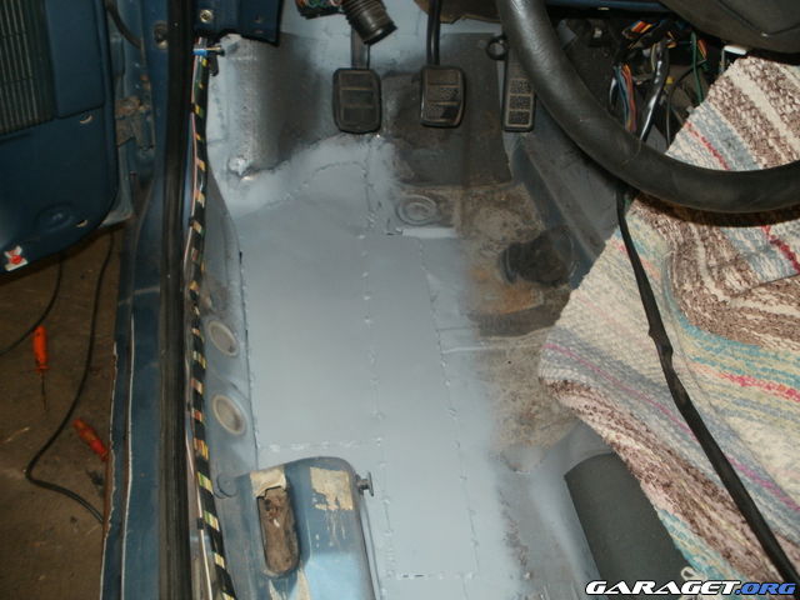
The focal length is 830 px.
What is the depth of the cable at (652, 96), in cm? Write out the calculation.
Edge pixels: (662, 39), (646, 141)
Physical size across the view: about 10.7 cm
Apparent size = sqrt((662 - 646)^2 + (141 - 39)^2) = 103 px
Depth = focal length * physical size / apparent size = 830 * 10.7 / 103 = 86.2 cm
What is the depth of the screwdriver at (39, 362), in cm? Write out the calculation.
Edge pixels: (40, 324), (44, 410)
Physical size across the view: about 14.0 cm
Apparent size = sqrt((44 - 40)^2 + (410 - 324)^2) = 86 px
Depth = focal length * physical size / apparent size = 830 * 14.0 / 86 = 135.1 cm
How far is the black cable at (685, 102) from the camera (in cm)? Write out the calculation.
Edge pixels: (704, 75), (663, 130)
Physical size across the view: about 7.5 cm
Apparent size = sqrt((704 - 663)^2 + (130 - 75)^2) = 69 px
Depth = focal length * physical size / apparent size = 830 * 7.5 / 69 = 90.2 cm
